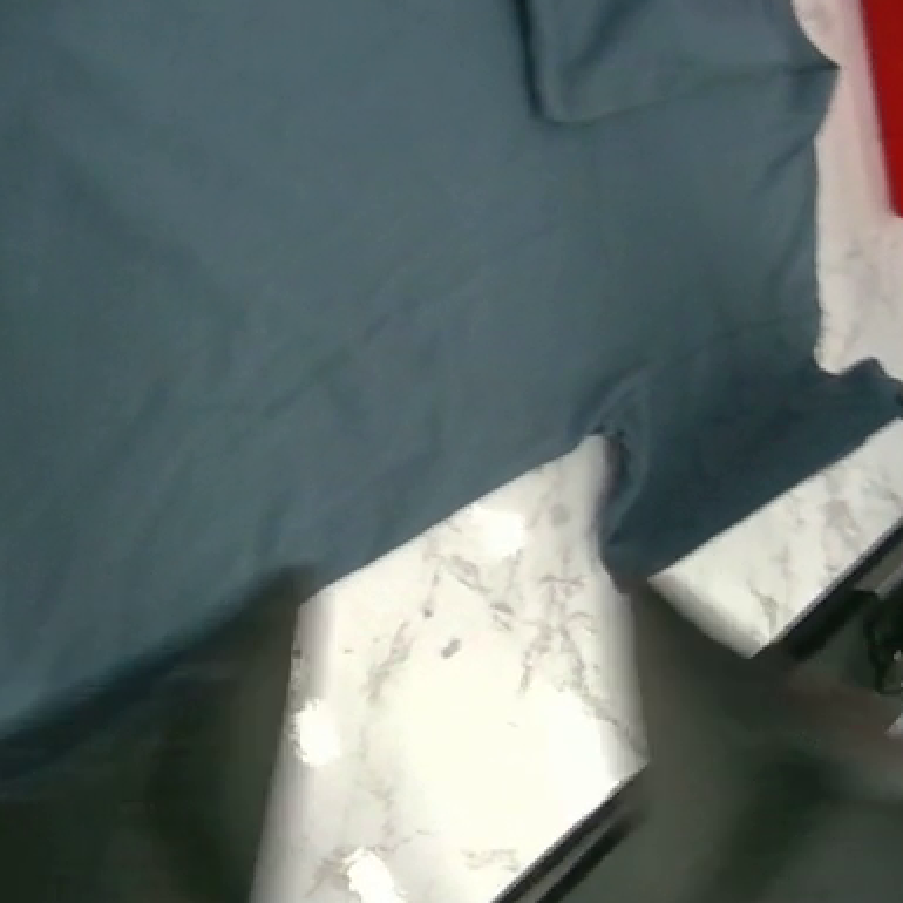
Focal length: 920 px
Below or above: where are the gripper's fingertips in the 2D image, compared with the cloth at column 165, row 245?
below

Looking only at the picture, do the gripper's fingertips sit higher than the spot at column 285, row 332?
no

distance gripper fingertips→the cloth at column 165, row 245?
25.3 cm

